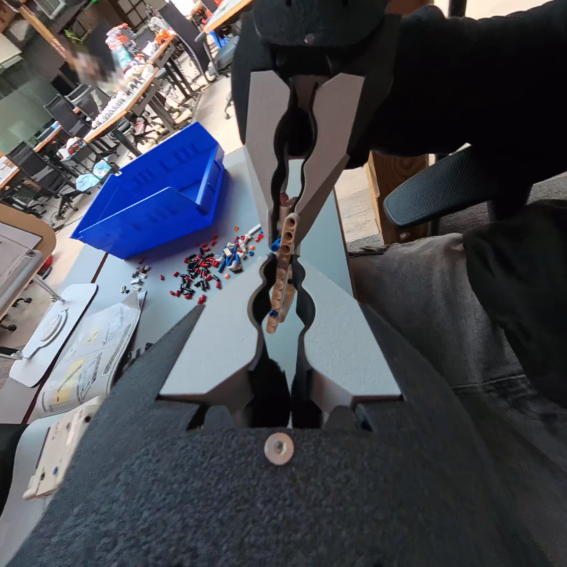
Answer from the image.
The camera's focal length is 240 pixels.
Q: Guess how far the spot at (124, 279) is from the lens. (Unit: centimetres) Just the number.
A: 51.6
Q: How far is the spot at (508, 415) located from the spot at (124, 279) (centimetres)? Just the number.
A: 65.8
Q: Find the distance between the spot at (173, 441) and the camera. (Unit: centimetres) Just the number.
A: 5.1
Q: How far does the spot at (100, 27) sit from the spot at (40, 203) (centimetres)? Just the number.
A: 340.5
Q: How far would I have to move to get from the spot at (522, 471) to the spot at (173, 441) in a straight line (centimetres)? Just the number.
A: 35.5
